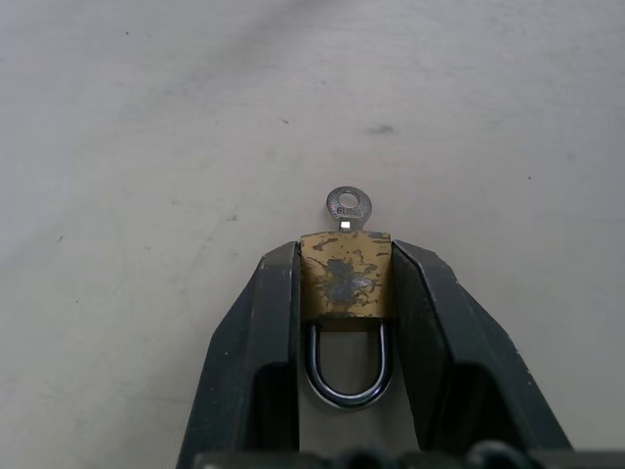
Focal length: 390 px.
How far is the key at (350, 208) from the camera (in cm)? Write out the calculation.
Real size ≈ 1.2 cm
Endpoints: (327, 208), (371, 208)
Size in pixels = 371 - 327 = 44 px
Distance = focal length * real size / size in pixels = 390 * 1.2 / 44 = 10.6 cm
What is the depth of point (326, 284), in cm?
8.8
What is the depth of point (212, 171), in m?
0.123
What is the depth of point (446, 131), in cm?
12.8
